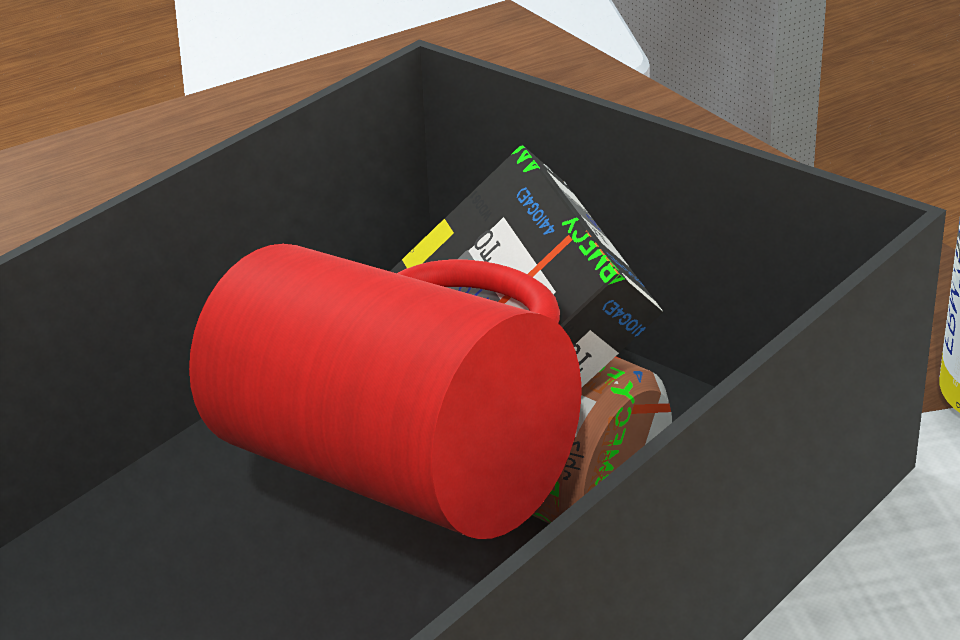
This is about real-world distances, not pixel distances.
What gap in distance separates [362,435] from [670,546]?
0.350 feet

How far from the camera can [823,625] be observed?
2.186 ft

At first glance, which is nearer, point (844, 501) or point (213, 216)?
point (844, 501)

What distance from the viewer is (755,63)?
91.65 inches

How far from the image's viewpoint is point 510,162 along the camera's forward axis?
0.688 meters

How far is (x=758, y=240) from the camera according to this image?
736 mm

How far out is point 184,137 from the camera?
1.012 m

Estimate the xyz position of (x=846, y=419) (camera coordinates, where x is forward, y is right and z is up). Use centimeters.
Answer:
(66.9, 13.4, -3.6)

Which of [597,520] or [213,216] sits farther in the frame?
[213,216]

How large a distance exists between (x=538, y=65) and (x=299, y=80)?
0.460ft

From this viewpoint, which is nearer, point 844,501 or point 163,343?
point 844,501

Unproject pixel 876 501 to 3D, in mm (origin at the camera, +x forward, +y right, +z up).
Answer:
(721, 156, -72)

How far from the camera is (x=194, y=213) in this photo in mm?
737

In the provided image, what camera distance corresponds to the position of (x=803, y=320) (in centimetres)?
61.8

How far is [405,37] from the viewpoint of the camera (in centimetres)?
111.4

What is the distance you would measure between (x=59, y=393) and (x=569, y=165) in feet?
0.773

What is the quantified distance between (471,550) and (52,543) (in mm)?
165

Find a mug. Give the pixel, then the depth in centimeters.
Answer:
(393, 381), 56.1 centimeters
